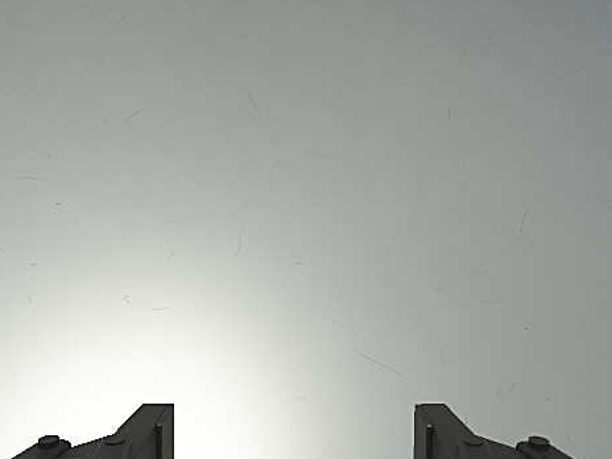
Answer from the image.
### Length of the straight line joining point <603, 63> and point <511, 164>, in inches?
approx. 7.4 in

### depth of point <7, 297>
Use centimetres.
approx. 18.9 cm

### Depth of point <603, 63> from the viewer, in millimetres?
approx. 429 mm

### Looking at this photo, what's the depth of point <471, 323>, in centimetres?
approx. 22.9 cm

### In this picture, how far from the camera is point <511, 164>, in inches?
approx. 12.3 in

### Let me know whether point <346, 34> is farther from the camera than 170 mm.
yes

